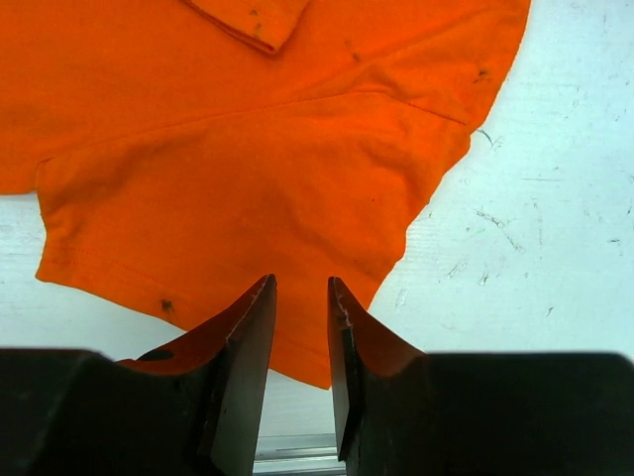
farther from camera (the spot at (219, 24) vs the spot at (268, 401))	spot at (268, 401)
the spot at (288, 16) distance to camera (inches)	6.9
straight-line distance the spot at (219, 24) to the spot at (288, 16) (inches)	1.3
est. distance the spot at (104, 187) to the spot at (268, 401) (inches)	6.0
the spot at (298, 402) observed depth (inches)	9.4
range to the spot at (559, 168) (inches)	8.5
